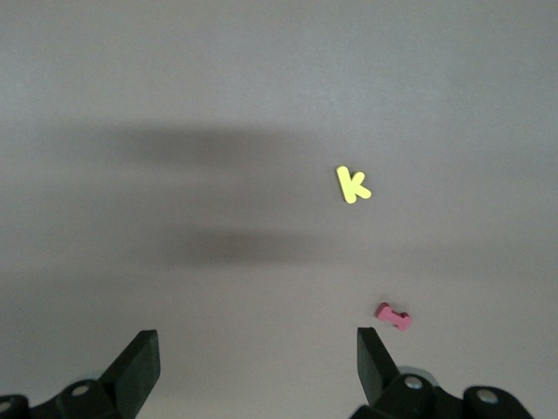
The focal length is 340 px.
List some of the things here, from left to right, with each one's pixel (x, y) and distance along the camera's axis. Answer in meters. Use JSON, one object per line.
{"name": "yellow letter K", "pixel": [351, 187], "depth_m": 0.287}
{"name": "pink bone-shaped toy", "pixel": [384, 312], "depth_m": 0.319}

